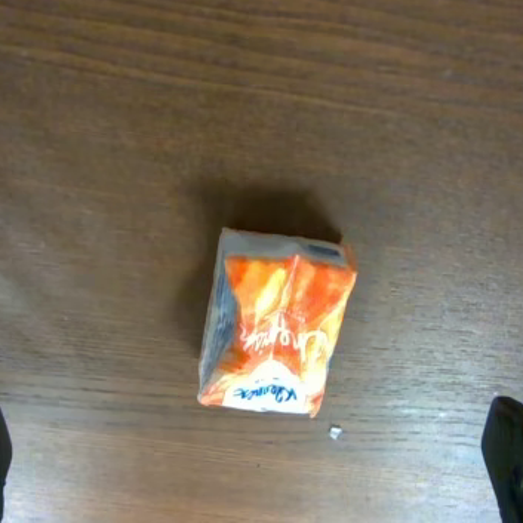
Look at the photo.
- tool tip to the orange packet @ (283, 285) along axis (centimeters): 8
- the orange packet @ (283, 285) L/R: right
